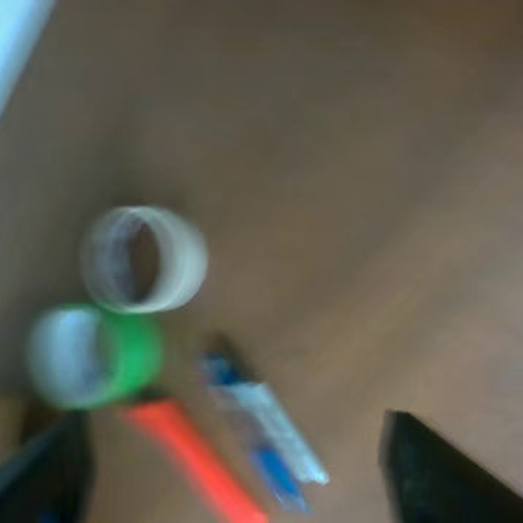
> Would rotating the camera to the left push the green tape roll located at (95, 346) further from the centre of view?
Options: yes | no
no
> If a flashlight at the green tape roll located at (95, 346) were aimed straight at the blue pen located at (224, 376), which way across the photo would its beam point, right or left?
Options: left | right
right
